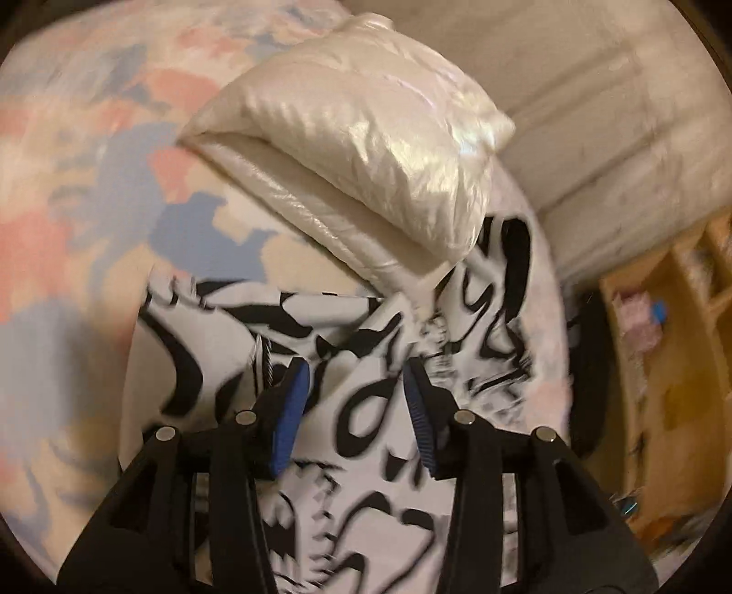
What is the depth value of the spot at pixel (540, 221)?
127.2 cm
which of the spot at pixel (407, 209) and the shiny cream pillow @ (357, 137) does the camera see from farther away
the spot at pixel (407, 209)
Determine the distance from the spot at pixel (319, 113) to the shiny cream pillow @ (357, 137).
3.5 cm
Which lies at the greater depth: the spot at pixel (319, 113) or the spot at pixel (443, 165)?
the spot at pixel (443, 165)
